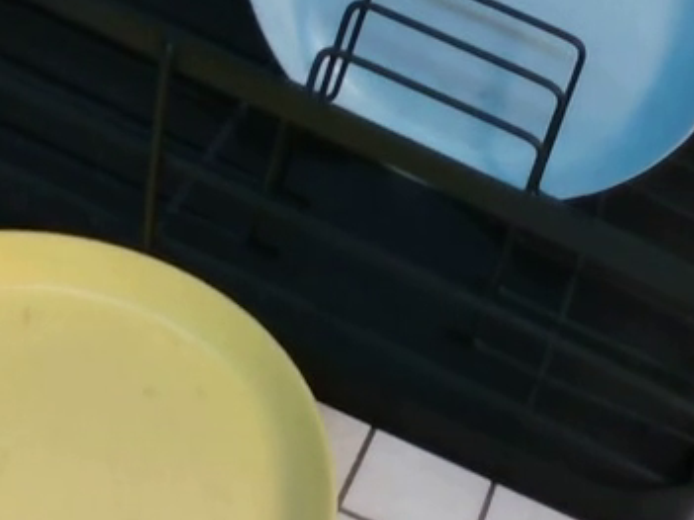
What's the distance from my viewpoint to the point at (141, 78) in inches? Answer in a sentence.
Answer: That's 21.0 inches.
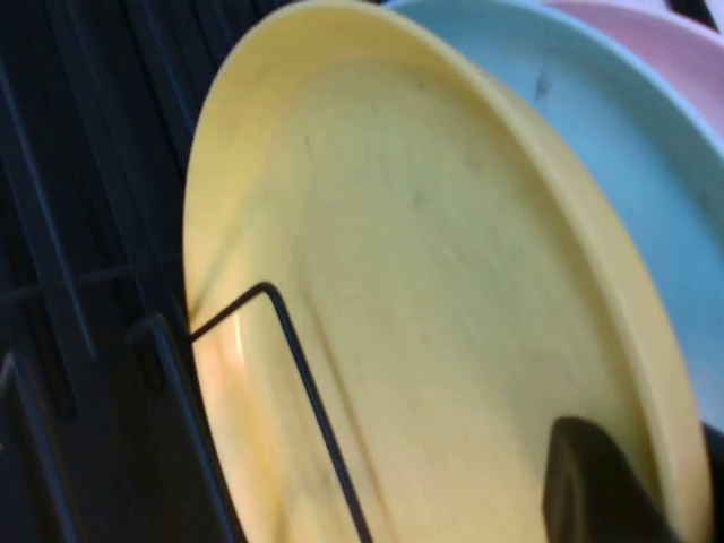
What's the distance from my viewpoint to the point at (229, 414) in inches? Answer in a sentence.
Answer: That's 10.4 inches.
